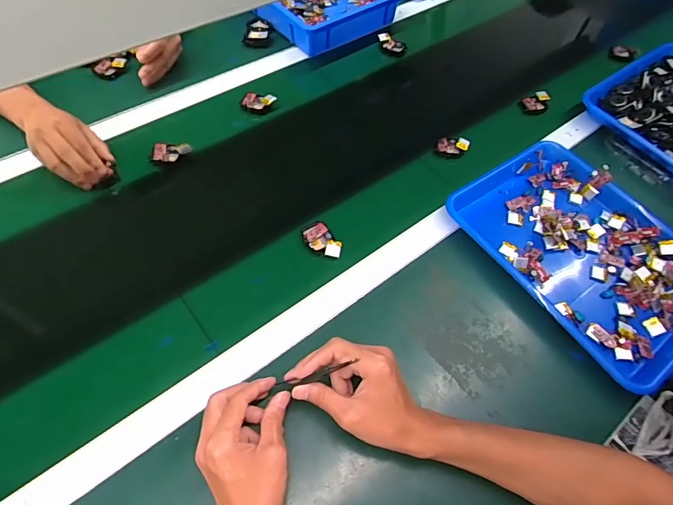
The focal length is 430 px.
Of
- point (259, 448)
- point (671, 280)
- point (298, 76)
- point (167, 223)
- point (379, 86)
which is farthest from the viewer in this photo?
point (379, 86)

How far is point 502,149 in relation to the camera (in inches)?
29.56

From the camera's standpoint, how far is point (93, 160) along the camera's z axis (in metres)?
0.598

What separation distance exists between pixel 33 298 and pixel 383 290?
0.672 metres

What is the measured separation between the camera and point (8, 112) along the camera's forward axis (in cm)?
62.9

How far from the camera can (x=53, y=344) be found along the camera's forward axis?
2.735 feet

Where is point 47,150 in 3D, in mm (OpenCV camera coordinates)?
(-384, -136, 578)

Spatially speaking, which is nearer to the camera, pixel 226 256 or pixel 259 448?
pixel 259 448

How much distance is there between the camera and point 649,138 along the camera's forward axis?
2.203 ft

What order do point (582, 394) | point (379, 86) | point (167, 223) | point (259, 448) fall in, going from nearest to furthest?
1. point (259, 448)
2. point (582, 394)
3. point (167, 223)
4. point (379, 86)

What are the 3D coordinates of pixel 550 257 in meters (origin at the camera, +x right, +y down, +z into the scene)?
(0.293, 0.007, 0.577)

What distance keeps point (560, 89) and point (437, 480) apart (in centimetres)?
68.3

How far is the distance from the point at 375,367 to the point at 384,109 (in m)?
0.969

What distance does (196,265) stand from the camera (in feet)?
2.939

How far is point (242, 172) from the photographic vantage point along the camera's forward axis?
2.823ft

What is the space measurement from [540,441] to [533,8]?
5.822 feet

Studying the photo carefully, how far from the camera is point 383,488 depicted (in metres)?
0.421

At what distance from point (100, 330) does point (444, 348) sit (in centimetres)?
69.9

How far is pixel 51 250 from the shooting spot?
801 millimetres

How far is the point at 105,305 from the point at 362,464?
655mm

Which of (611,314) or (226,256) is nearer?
(611,314)

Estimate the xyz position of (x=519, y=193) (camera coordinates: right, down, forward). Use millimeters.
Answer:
(275, -89, 633)

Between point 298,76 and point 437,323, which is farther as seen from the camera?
point 298,76
